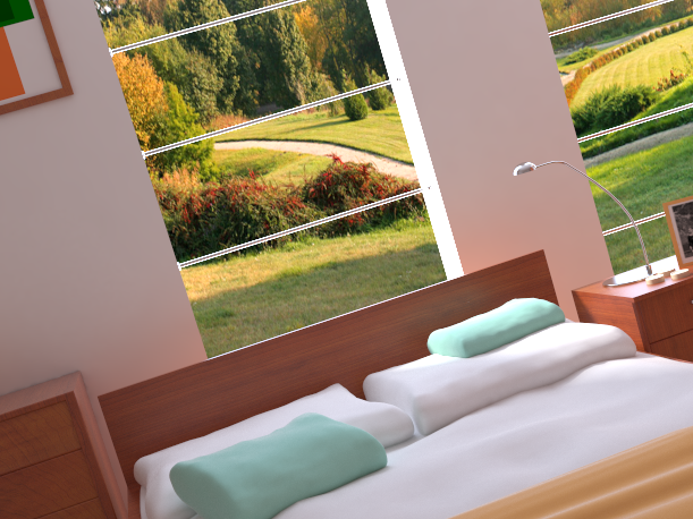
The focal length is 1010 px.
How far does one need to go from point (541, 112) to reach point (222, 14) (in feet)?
7.80

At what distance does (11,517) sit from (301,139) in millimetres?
3065

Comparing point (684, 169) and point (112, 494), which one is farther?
point (684, 169)

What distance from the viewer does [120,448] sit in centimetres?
288

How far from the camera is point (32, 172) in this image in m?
3.05

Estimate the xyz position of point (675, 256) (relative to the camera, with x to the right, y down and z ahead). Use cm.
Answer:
(100, -1, 313)

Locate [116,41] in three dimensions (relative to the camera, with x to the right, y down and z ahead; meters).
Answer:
(-1.17, -1.11, 5.10)

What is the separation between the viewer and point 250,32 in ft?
17.3

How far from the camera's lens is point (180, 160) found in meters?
5.20

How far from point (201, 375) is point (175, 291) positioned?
0.35m

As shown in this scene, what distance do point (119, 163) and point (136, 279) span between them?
364mm

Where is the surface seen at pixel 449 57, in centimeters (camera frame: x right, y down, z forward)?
(34, -66, 334)

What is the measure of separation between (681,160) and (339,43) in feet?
6.25

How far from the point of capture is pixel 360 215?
542cm

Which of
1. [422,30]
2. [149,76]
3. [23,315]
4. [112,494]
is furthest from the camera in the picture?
[149,76]

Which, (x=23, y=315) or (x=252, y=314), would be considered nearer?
(x=23, y=315)

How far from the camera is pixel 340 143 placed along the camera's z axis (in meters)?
5.38

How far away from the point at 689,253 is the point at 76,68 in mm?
1901

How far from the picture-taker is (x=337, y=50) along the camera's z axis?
5.36 meters

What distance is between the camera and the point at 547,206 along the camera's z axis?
3424 millimetres

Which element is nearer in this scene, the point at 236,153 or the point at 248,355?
the point at 248,355

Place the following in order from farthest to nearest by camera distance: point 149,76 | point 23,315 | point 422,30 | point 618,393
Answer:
1. point 149,76
2. point 422,30
3. point 23,315
4. point 618,393

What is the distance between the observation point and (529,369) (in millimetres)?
2546
